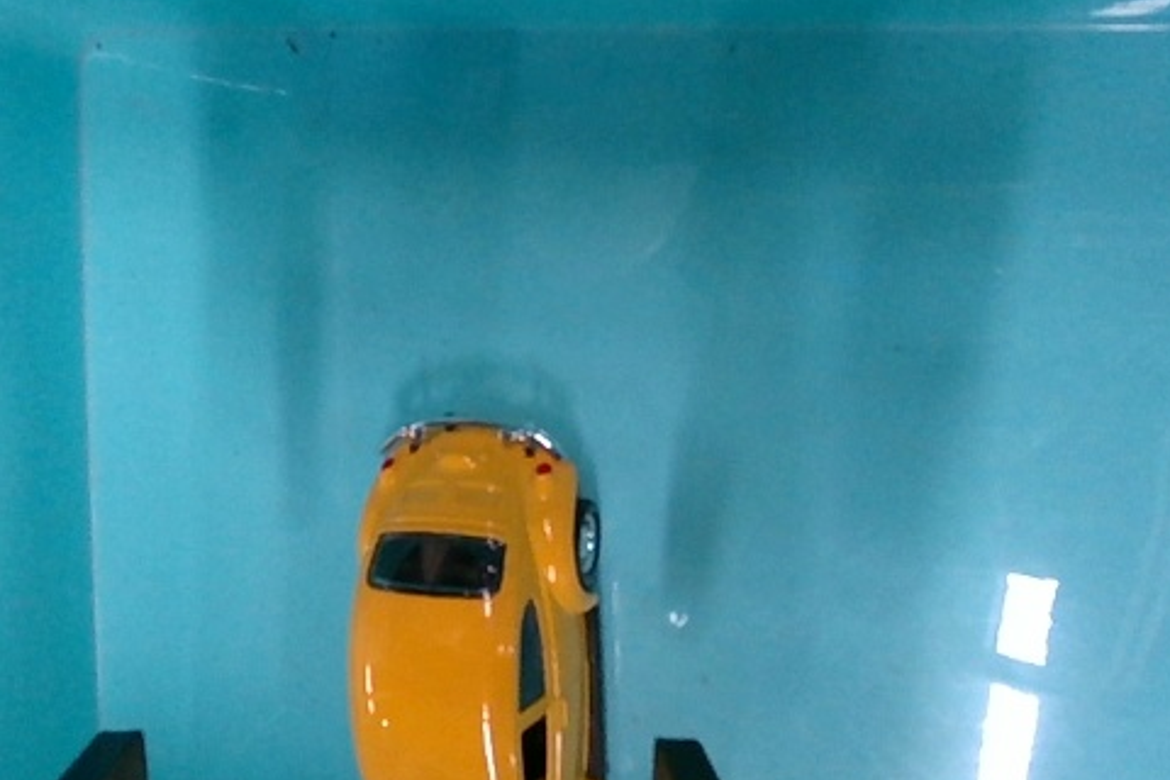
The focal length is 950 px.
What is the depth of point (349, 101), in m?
0.194
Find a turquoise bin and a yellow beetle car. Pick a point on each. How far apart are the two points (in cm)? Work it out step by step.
Turquoise bin: pixel (130, 174), depth ≈ 22.0 cm
Yellow beetle car: pixel (476, 676), depth ≈ 16.4 cm
Difference in the image plane ≈ 13.0 cm
Depth difference = 22.0 - 16.4 = 5.6 cm
Distance = √(difference in the image plane² + depth difference²) = √(13.0² + 5.6²) = 14.2 cm
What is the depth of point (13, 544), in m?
0.225
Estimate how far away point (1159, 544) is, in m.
0.154
